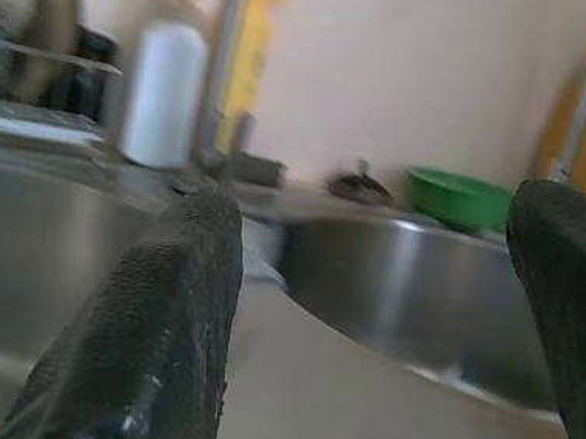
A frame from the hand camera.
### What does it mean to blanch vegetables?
Boil briefly, then cool in ice water

### What is the true 3D distance from the spot at (543, 44) to the spot at (471, 200)? [millimeters] No need to be exact.
Measured in 3D, the distance from the spot at (543, 44) to the spot at (471, 200) is 286 mm.

### In this picture, how far from the camera is the green bowl located at (457, 197)? [millimeters] No need to be exact.
The green bowl located at (457, 197) lies at roughly 682 mm from the camera.

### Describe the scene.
A blurry, close-up view shows a metal sink area with two basins, seen between two dark gripper fingers. Along the back are a white bottle, something yellow, a small dark item and a green bowl against a pale wall. A rack with dark items stands at the upper left.

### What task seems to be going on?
Possibly washing dishes or tidying the sink

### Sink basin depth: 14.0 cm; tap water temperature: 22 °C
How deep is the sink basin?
The sink basin is 14.0 cm deep.

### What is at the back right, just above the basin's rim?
A green bowl

